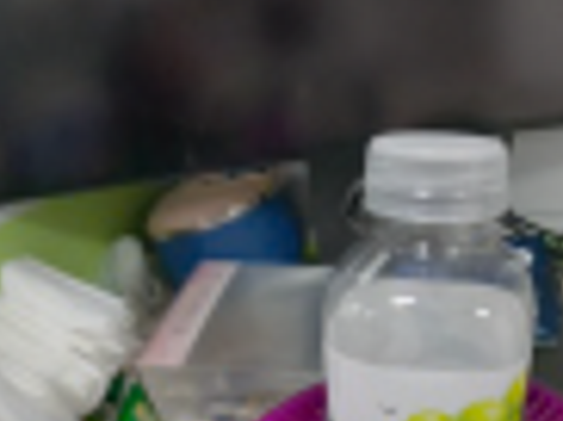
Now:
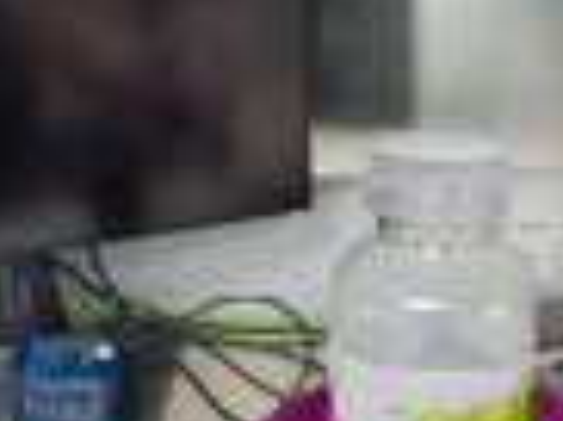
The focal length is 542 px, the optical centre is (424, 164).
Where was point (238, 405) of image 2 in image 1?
out of view
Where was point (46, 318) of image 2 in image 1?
hidden
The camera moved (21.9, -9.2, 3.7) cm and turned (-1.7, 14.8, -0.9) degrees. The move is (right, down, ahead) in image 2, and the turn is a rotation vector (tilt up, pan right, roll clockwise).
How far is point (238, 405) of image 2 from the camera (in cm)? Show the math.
Match in image 1: out of view, so can't triangulate
Depth by eye ≈ 39.1 cm
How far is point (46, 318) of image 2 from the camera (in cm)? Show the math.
Match in image 1: hidden, so can't triangulate
Depth by eye ≈ 38.3 cm
